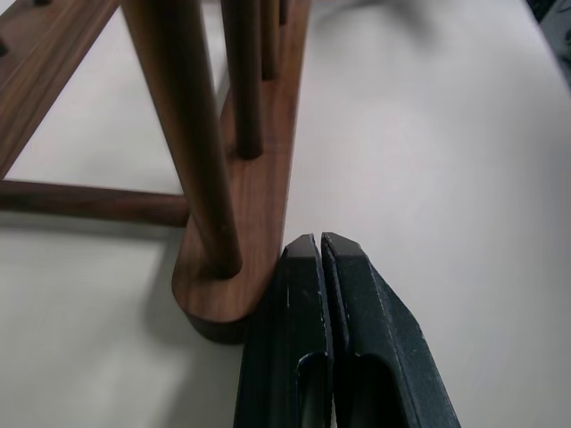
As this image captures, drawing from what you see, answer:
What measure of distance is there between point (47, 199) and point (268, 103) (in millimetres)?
77

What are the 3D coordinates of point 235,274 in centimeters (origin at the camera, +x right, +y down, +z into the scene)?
(-1.2, 1.4, 8.5)

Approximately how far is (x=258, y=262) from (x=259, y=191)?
0.022m

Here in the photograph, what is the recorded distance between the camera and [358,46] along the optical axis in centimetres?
17.4

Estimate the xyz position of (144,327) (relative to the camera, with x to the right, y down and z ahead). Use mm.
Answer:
(-38, 30, 94)

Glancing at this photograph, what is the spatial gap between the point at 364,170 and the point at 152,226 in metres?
0.075

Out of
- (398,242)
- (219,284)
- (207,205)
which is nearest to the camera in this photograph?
(207,205)

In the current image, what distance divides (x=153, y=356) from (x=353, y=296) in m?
0.056

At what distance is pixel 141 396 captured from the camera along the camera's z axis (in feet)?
0.277

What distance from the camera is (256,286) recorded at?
0.084m

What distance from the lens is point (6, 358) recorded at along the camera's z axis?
0.289ft

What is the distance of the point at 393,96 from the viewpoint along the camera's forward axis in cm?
15.3

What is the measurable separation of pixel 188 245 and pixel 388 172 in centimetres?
7.6

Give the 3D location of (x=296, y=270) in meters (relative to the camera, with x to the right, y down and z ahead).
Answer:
(0.002, 0.013, 0.080)

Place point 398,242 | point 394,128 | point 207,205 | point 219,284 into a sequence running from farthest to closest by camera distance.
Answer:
point 394,128
point 398,242
point 219,284
point 207,205

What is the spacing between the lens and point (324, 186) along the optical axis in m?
0.123

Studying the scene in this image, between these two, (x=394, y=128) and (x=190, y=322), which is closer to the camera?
(x=190, y=322)

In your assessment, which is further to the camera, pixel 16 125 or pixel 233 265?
pixel 16 125

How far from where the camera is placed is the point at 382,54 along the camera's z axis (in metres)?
0.171

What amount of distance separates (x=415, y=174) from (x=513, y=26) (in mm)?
140

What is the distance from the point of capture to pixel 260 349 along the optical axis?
6.2cm

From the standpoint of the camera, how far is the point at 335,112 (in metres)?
0.145

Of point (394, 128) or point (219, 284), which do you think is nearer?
point (219, 284)
